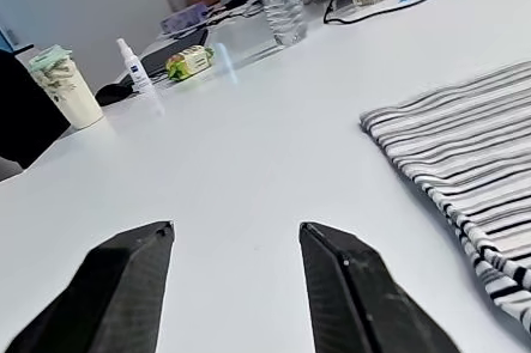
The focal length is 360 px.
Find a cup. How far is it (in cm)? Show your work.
Location: (67, 89)
Endpoints: (49, 97), (83, 79)
Apparent size = √((83 - 49)² + (97 - 79)²) = 38 px
Actual size ≈ 7.8 cm
Distance from the camera = focal length · actual size / apparent size = 360 · 7.8 / 38 = 73.9 cm
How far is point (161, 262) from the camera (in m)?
0.090
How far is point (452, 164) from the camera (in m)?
0.246
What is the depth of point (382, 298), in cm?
6.3
